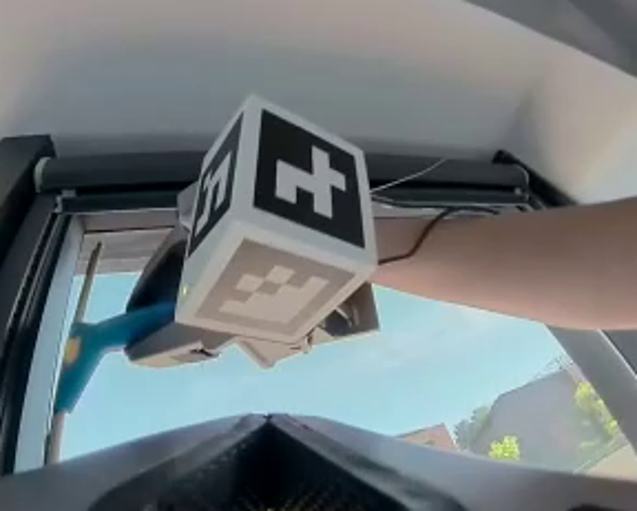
depth check: the squeegee located at column 107, row 343 vs pixel column 463, row 116, which is farther
=> pixel column 463, row 116
I need to know if pixel column 500, row 94 is closer than 12 inches to the camera. True or false?
=> false
What's the camera depth reading for pixel column 549, row 140?
=> 23.0 inches
Is pixel column 474, row 350 at less than 48 inches from the camera? True or false?
=> true
Tell me the distance between the camera and pixel column 297, row 38.
=> 15.0 inches
how far is the squeegee located at column 107, row 343 from pixel column 297, row 38 in real life
=> 15.8 inches
